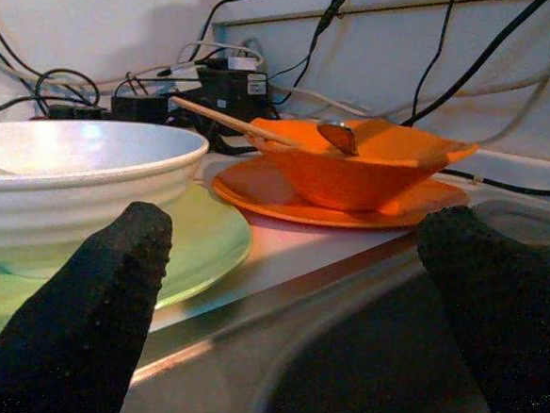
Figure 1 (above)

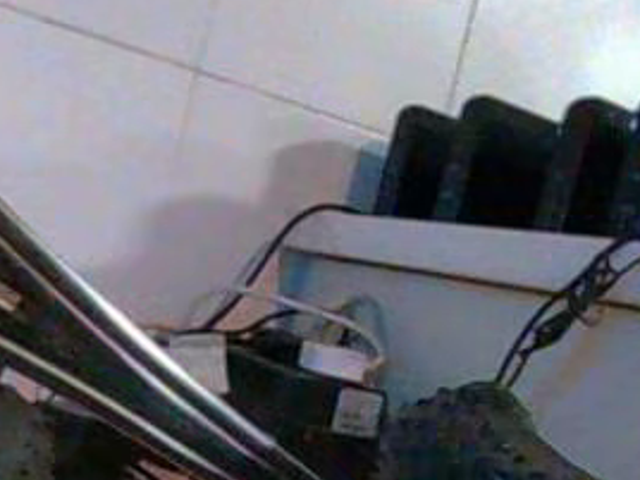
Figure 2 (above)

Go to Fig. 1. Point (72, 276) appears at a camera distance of sixty-five millimetres.
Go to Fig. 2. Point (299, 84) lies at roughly nine hundred twenty-nine millimetres from the camera.
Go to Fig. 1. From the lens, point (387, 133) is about four hundred five millimetres away.
